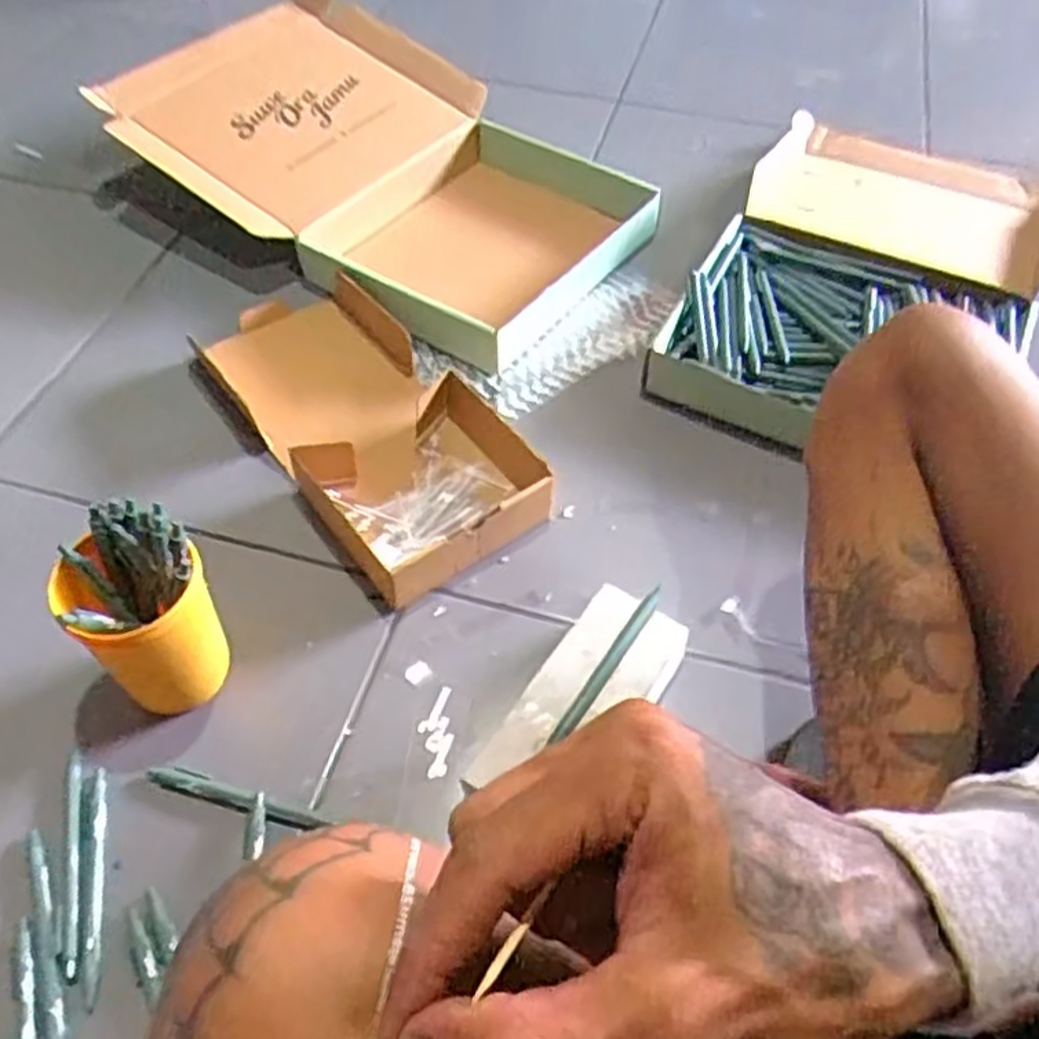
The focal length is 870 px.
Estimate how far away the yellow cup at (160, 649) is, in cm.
59.1
